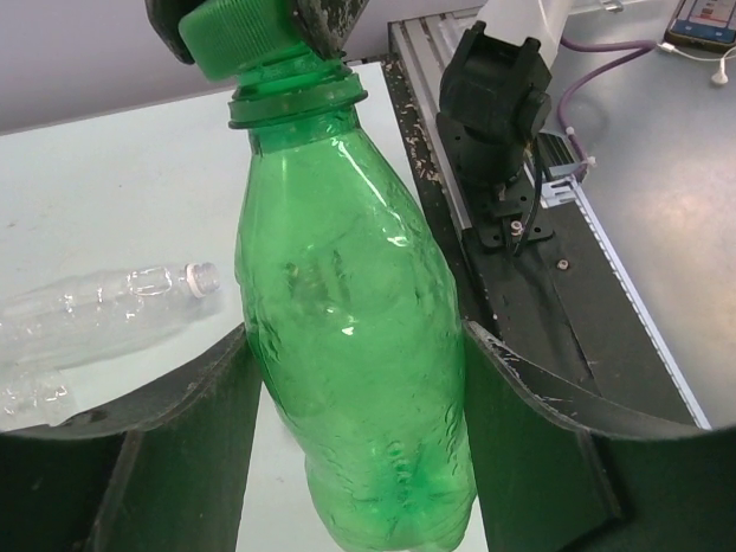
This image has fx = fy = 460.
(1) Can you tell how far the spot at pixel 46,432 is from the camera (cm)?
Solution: Roughly 6.6 cm
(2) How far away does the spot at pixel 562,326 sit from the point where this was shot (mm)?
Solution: Roughly 394 mm
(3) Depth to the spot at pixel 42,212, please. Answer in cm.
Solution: Roughly 53.6 cm
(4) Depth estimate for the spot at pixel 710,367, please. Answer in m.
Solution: Roughly 0.364 m
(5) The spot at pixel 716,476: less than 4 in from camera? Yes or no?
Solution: Yes
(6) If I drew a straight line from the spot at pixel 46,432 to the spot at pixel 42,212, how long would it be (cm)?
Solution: Roughly 58.6 cm
